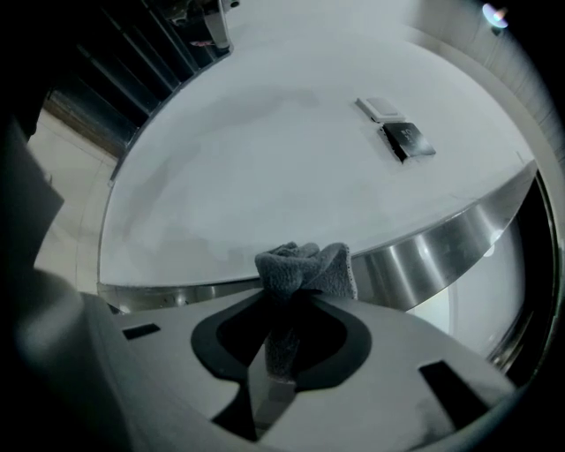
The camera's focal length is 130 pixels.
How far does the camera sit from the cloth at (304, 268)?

~9.5 cm.

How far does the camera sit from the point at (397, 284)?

~10.4 cm.

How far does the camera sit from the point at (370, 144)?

~18.1 cm.

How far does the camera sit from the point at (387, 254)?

~11.8 cm.

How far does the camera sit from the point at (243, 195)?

~20.1 cm.

